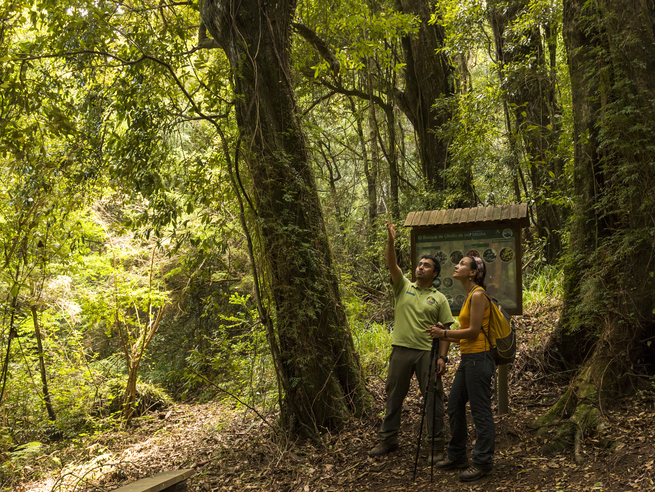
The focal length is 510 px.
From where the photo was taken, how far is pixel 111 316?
10822 millimetres

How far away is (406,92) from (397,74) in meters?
2.29

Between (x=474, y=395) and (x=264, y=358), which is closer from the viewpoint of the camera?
(x=474, y=395)

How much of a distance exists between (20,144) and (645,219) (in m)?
6.76

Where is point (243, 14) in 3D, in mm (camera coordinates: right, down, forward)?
(-986, -2753, 6086)

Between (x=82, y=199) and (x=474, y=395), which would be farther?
(x=82, y=199)

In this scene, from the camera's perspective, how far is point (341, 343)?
6073 mm

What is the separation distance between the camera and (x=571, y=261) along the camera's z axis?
18.5 ft

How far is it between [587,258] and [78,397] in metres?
9.59

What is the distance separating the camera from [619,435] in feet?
13.9

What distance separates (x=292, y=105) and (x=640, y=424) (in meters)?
5.01

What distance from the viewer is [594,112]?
553 centimetres

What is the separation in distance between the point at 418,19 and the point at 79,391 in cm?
999

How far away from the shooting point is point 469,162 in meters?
9.53

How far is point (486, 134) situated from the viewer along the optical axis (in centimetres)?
973

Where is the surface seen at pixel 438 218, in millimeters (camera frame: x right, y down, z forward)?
(1250, -312, 5658)

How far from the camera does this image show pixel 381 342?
8.23m

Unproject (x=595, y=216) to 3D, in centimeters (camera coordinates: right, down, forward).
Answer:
(297, -33, 545)

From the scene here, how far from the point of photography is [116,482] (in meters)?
6.76

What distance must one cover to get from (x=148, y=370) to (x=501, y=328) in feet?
39.3

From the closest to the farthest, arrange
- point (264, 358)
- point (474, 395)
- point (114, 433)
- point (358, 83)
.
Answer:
1. point (474, 395)
2. point (264, 358)
3. point (114, 433)
4. point (358, 83)

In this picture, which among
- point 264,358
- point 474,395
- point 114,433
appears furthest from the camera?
point 114,433
